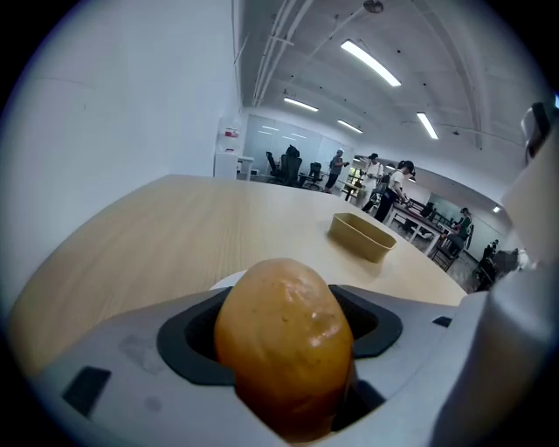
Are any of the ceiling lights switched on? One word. Yes
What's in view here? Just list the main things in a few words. Orange-brown rounded object, gripper, table, tan container, people, chairs, ceiling lights
Which sits further from the lens, the point at column 310, row 242 or the point near column 226, row 280? The point at column 310, row 242.
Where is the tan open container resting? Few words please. On the wooden table
